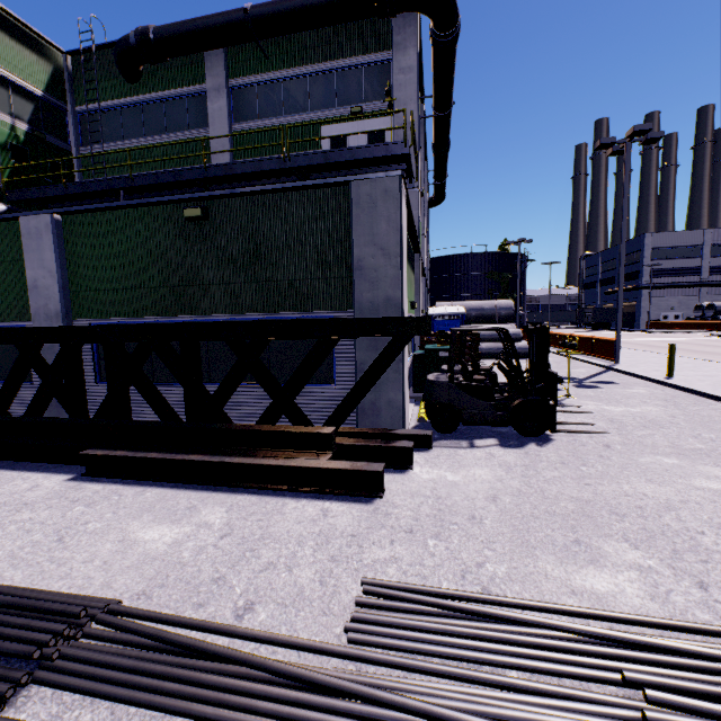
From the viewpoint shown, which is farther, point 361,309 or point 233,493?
point 361,309

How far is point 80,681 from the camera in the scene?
241 cm

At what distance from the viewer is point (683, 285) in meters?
55.6

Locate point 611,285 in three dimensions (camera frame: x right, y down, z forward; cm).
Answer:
(4750, -1420, 6831)

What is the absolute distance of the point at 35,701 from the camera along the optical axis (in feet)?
7.73

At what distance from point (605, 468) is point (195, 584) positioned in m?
5.92

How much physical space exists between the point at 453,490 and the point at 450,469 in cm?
75

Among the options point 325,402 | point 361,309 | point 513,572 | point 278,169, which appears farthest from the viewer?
point 278,169

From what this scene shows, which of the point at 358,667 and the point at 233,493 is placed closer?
the point at 358,667

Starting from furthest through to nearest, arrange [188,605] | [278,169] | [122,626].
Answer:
[278,169] → [188,605] → [122,626]

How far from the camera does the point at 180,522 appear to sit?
4.46 metres

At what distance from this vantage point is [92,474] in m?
5.89

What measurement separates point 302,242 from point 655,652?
733cm

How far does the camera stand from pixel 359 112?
1426 centimetres

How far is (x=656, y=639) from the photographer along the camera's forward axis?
2.49 metres

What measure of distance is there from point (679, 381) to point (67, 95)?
1106 inches

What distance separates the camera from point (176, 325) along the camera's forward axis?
684cm

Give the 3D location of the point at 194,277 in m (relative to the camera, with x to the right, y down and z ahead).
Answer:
(-3.67, -1.83, 7.96)

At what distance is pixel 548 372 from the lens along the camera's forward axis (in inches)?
289

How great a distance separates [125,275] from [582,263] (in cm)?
9183

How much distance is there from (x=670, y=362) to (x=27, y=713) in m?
17.0

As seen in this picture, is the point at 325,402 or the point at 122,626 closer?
the point at 122,626

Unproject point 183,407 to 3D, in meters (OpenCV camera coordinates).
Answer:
(-4.12, 1.09, 8.38)
